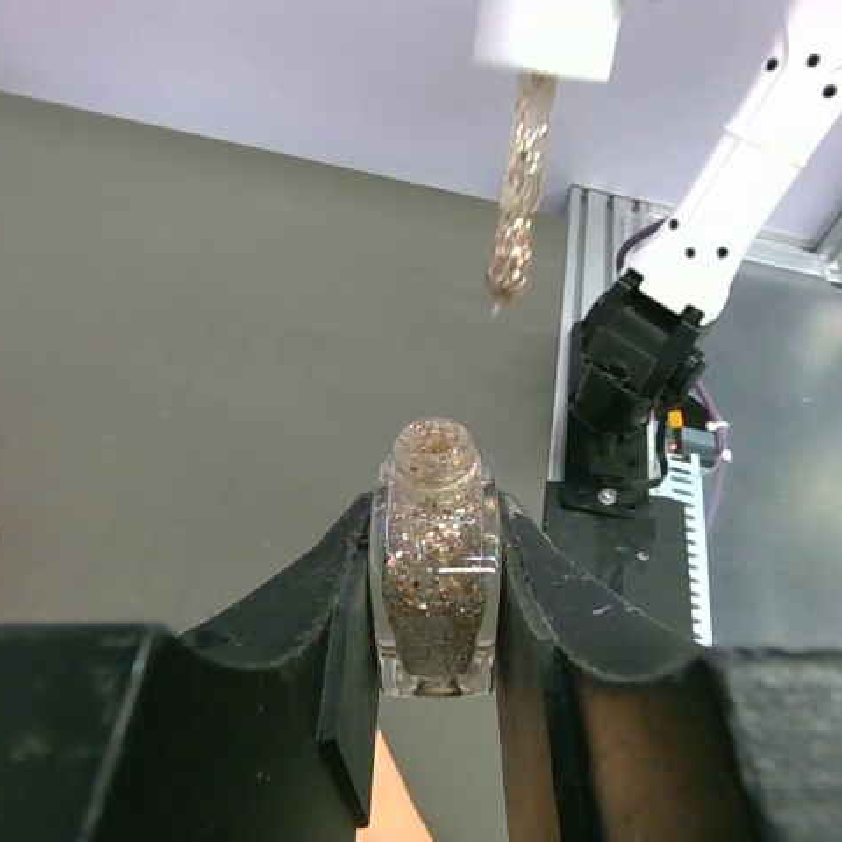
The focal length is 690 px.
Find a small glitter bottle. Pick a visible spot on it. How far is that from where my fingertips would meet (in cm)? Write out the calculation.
Where the fingertips would meet: pixel (437, 510), depth ≈ 14.9 cm
Small glitter bottle: pixel (434, 521), depth ≈ 10.3 cm
Forward = object depth − fingertip depth = 10.3 − 14.9 = -4.6 cm
Right of the fingertips ≈ -0.1 cm
Down from the fingertips ≈ -0.4 cm
Straight-line distance = √(forward² + right² + down²) = √((-4.6)² + (-0.1)² + (-0.4)²) = 4.6 cm
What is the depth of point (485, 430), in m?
0.569
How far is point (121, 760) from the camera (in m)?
0.035
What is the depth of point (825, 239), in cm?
75.8
